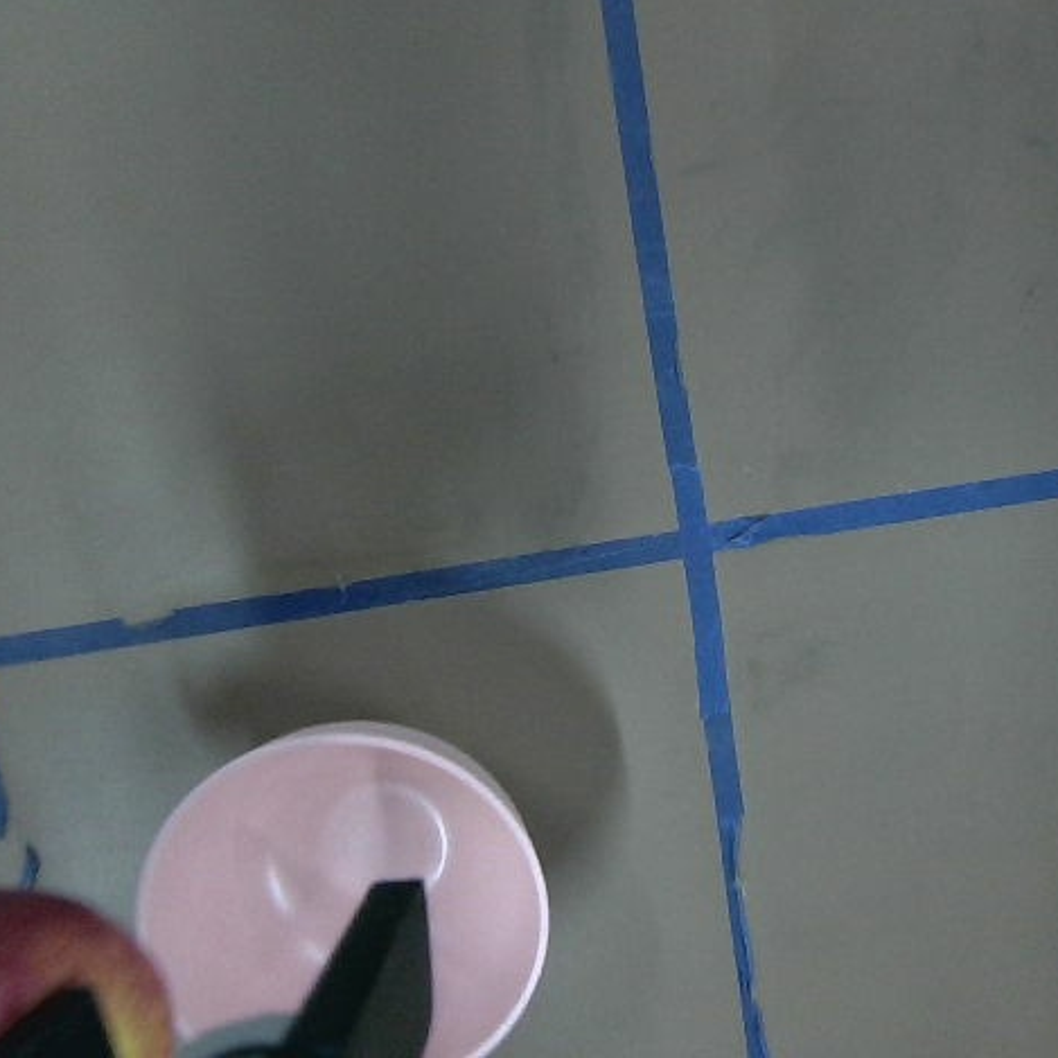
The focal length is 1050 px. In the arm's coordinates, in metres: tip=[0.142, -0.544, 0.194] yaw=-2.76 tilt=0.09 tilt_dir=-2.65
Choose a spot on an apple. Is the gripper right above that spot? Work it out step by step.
Apple: pixel (14, 946)
Spot straight below the gripper: (650, 635)
Offset right in the picture: about -0.150 m
Offset up in the picture: about -0.039 m
Picture right, in the arm's axes = (cos(yaw), sin(yaw)) = (cos(-2.76), sin(-2.76)) = (-0.928, -0.372)
Picture up, in the arm's axes = (-sin(yaw), cos(yaw)) = (0.372, -0.928)
Move = offset right * picture right + offset up * picture up = -0.150 * (-0.928, -0.372) + (-0.039) * (0.372, -0.928) = (0.125, 0.092) m
New position = tip + move = (0.142, -0.544) + (0.125, 0.092) = (0.267, -0.452) m
Distance to move = sqrt(0.125^2 + 0.092^2) = 0.155 m
Lined up (within 0.02 m)? 0.155 >= 0.02, so no
